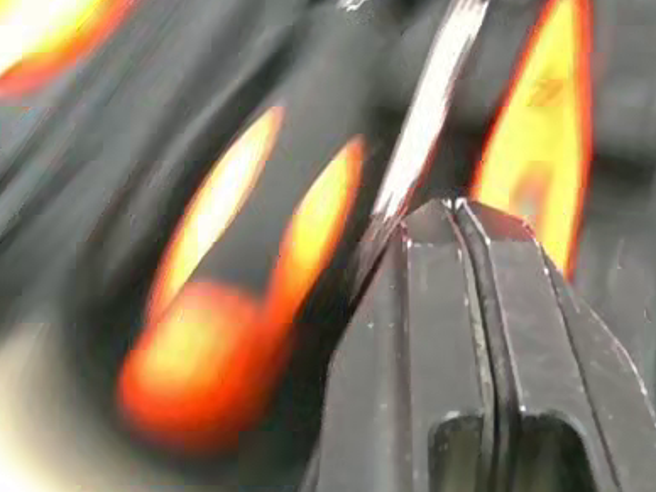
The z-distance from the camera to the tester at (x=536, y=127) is 12 centimeters.
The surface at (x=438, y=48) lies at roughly 14 centimeters from the camera.
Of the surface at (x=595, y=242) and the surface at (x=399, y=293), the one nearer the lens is the surface at (x=399, y=293).
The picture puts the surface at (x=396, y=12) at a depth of 14 centimeters.
